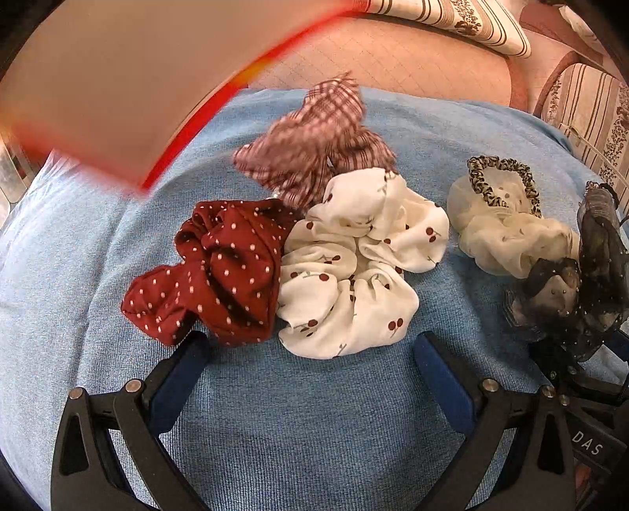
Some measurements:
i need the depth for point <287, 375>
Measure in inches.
About 3.7 inches
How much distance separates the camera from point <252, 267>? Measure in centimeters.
About 8.7 centimeters
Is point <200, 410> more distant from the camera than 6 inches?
No
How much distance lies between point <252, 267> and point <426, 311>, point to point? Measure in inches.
About 3.2 inches
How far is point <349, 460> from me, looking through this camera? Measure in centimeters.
About 7.0 centimeters
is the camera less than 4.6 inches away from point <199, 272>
Yes
